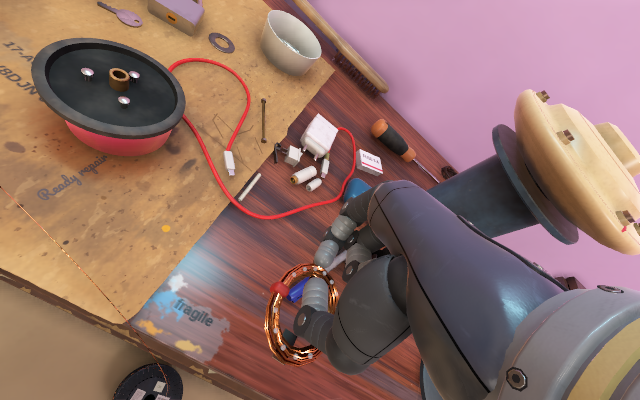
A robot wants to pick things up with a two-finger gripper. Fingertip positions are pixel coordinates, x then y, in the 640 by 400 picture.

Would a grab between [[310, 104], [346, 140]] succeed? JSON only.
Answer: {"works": false, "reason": "misses"}

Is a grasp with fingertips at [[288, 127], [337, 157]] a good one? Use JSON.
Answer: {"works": true}

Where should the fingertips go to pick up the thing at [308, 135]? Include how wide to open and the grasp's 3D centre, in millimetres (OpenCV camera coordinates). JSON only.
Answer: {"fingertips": [[297, 127], [331, 155]], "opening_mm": 62, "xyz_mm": [-8, -82, 366]}

